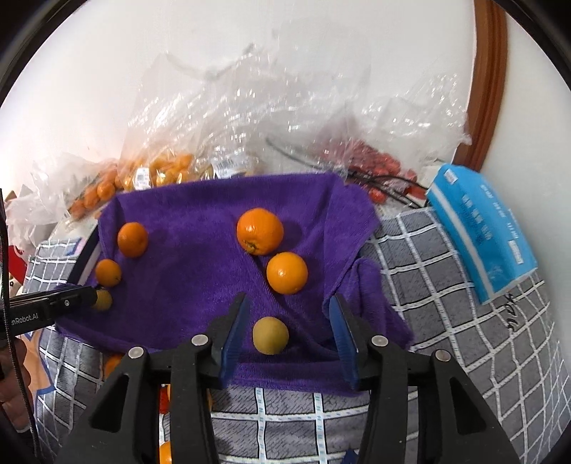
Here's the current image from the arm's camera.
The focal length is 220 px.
Any idea how wide the yellow fruit is?
[1] 0.5 in [2] 0.2 in [3] 0.1 in [4] 1.0 in
-> 4
distance from camera to the yellow fruit?
[1] 2.5 in [2] 3.7 in [3] 5.6 in
-> 3
Find the distance between the purple towel and the camera.
[1] 9.7 in [2] 25.7 in [3] 15.8 in [4] 6.0 in
-> 1
